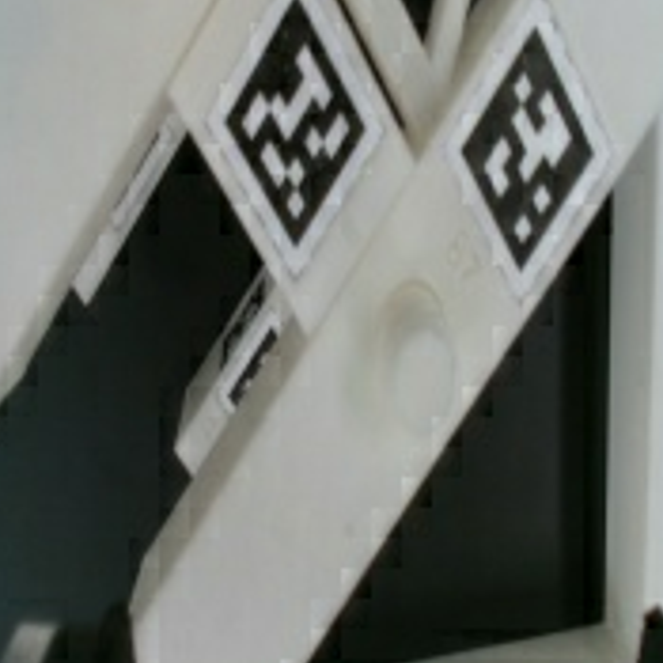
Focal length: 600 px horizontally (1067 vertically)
- farther from lens, the point at (263, 282) or the point at (161, 547): The point at (263, 282)
- lens-to-point at (581, 1) distance: 4.7 inches
- depth at the point at (248, 551): 5.1 inches
- Distance (the point at (304, 172), the point at (581, 1)): 2.3 inches
- the point at (558, 107) distance to camera: 4.8 inches
- the point at (161, 547) to the point at (558, 107) straight line: 4.2 inches
- spatial distance the point at (248, 551) to the point at (263, 282): 3.5 inches
- the point at (433, 369) z distance from camera: 4.4 inches
